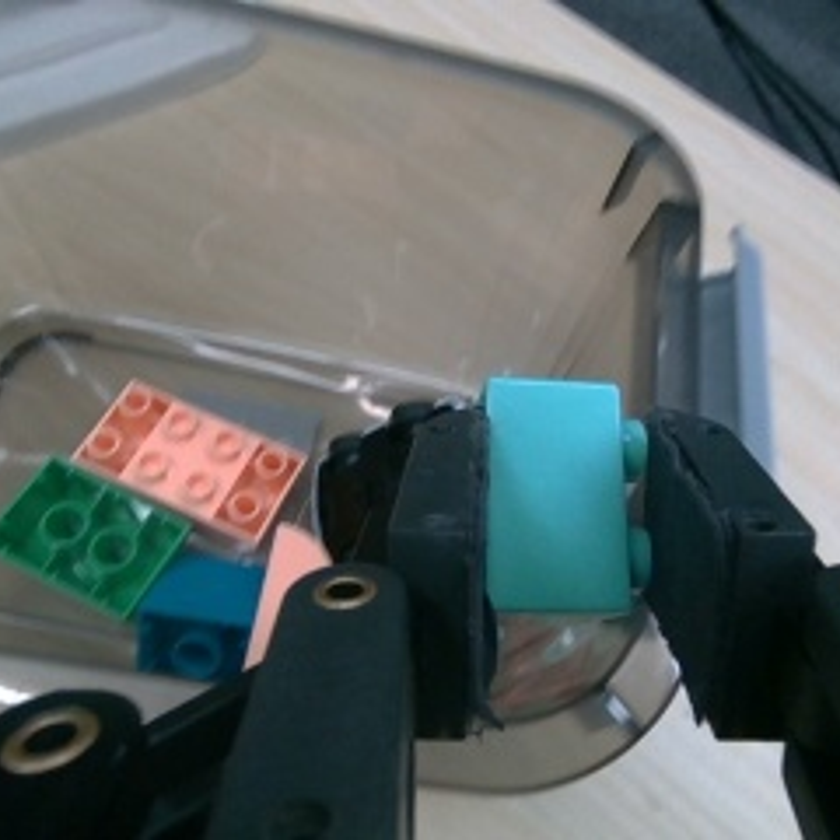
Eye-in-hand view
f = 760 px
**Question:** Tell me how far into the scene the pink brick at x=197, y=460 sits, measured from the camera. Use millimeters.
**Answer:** Its depth is about 238 millimeters.

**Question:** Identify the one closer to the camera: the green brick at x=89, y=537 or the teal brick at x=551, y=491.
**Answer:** The nearer one is the teal brick.

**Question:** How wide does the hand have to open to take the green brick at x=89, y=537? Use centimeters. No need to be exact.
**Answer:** 3 centimeters wide.

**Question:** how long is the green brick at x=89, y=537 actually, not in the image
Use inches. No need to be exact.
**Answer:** About 2 inches, I think.

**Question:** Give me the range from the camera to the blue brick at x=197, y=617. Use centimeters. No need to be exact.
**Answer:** Looks like 21 centimeters.

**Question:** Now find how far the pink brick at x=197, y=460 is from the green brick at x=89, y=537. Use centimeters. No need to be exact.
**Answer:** Approximately 4 centimeters.

